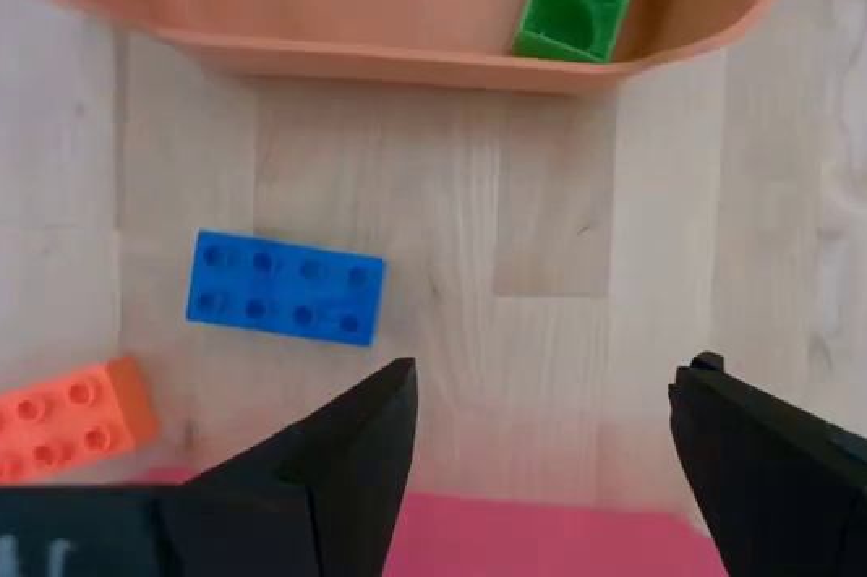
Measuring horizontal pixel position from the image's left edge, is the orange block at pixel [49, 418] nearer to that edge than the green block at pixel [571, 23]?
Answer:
Yes
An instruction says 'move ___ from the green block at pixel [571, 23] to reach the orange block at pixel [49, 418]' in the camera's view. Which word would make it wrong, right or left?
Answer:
Right
